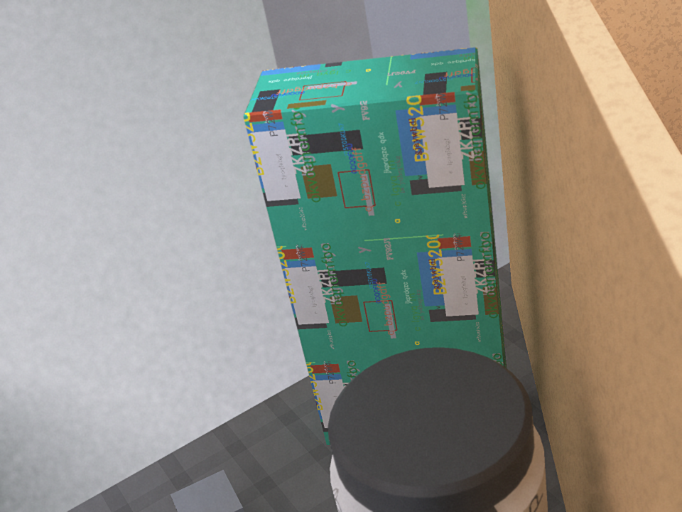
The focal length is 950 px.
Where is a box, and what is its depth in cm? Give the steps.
Location: (379, 209)
Endpoints: (279, 259), (494, 235)
Span in pixels = √((494 − 279)² + (259 − 235)²) = 216 px
Actual span ≈ 8.4 cm
Distance = focal length × actual span ÷ span in pixels = 950 × 8.4 ÷ 216 = 36.9 cm
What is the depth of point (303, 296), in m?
0.386
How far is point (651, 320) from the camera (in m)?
0.180
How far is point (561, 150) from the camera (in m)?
0.264
